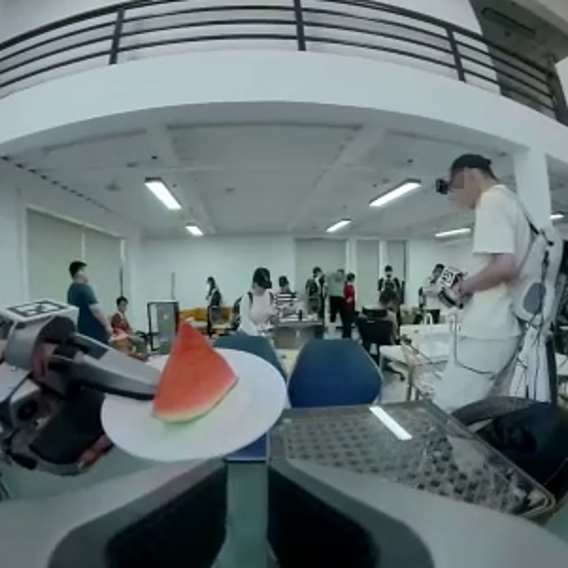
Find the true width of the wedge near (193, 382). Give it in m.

0.05 m wide.

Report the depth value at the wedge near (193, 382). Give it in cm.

About 22 cm.

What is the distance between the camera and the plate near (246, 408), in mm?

Looks like 220 mm.

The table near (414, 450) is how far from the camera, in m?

Looks like 0.72 m.

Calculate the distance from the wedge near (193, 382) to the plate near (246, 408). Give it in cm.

It's about 5 cm.

